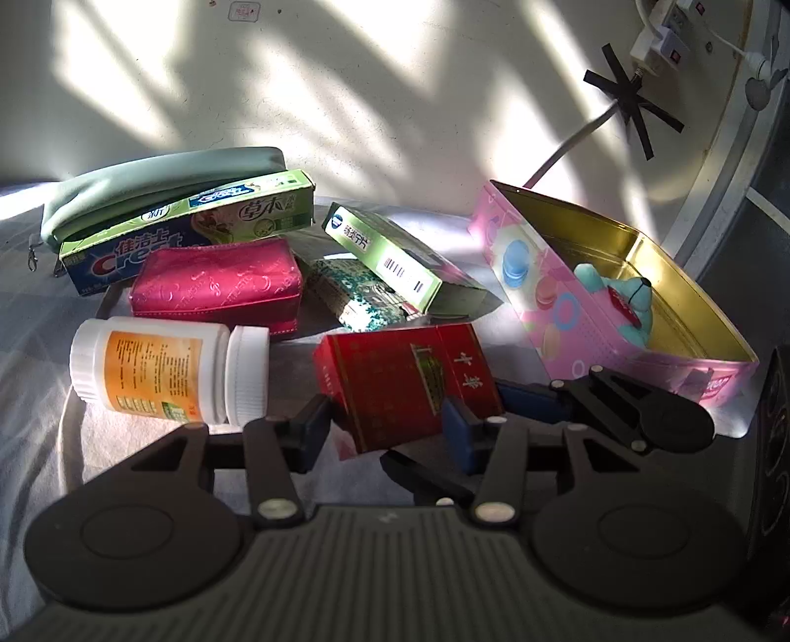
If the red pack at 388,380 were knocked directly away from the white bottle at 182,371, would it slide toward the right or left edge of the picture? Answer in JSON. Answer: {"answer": "right"}
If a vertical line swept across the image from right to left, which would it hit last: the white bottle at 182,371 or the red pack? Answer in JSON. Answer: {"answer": "the white bottle"}
